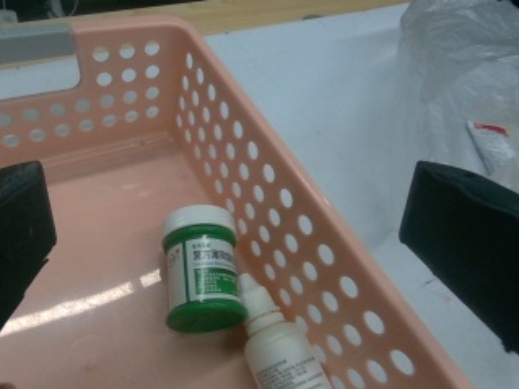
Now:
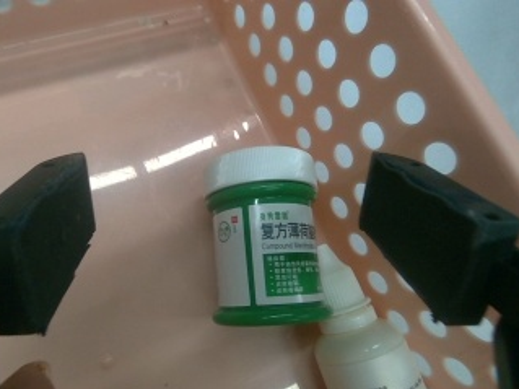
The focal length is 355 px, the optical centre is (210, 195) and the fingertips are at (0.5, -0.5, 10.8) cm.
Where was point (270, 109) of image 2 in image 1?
[211, 191]
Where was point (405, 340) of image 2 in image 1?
[305, 336]
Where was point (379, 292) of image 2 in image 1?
[286, 304]
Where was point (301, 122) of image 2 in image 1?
[227, 195]
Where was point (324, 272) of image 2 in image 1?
[244, 289]
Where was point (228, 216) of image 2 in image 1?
[174, 250]
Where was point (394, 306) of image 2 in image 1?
[297, 313]
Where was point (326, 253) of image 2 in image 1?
[247, 278]
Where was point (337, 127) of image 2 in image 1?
[243, 193]
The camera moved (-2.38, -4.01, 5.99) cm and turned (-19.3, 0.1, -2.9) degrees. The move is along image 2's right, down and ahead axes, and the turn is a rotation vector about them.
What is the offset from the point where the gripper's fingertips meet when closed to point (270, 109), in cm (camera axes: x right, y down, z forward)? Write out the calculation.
Same point in image 1: (211, 191)
Lens distortion: small
Corrected for the turn = (211, 191) rotated by (19.3, -0.1, 2.9) degrees = (214, 66)
Disparity in x = 214 - 270 = -56 px
Pixels from centre = 214 - 210 = 4 px
Depth = (focal length * move right - pixels from centre * move ahead) / disparity = (355 * (-2.38) - 4 * 5.99) / (-56) = (-844.9 - 23.96) / (-56) = -868.86 / (-56) = 15.5 cm
Right of the camera = (x - centre x) * depth / focal length = (270 - 210) * 15.5 / 355 = 2.6 cm
Down from the camera = (y - centre y) * depth / focal length = (109 - 195) * 15.5 / 355 = -3.8 cm
Offset = (right, down, depth) - fingertips = (2.6, -3.8, 15.5) - (0.5, -0.5, 10.8) = (2.1, -3.3, 4.7) cm
Between the fingers? no
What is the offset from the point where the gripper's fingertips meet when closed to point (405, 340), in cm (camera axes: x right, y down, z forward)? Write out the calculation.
Same point in image 1: (305, 336)
Lens distortion: small
Corrected for the turn = (305, 336) rotated by (19.3, -0.1, 2.9) degrees = (294, 214)
Disparity in y = 214 - 340 = -126 px
Pixels from centre = 214 - 195 = 19 px
Depth = (focal length * move down - pixels from centre * move ahead) / disparity = (355 * (-4.01) - 19 * 5.99) / (-126) = (-1423.55 - 113.81) / (-126) = -1537.36 / (-126) = 12.2 cm
Right of the camera = (x - centre x) * depth / focal length = (405 - 210) * 12.2 / 355 = 6.7 cm
Down from the camera = (y - centre y) * depth / focal length = (340 - 195) * 12.2 / 355 = 5.0 cm
Offset = (right, down, depth) - fingertips = (6.7, 5.0, 12.2) - (0.5, -0.5, 10.8) = (6.2, 5.5, 1.4) cm
Between the fingers? no
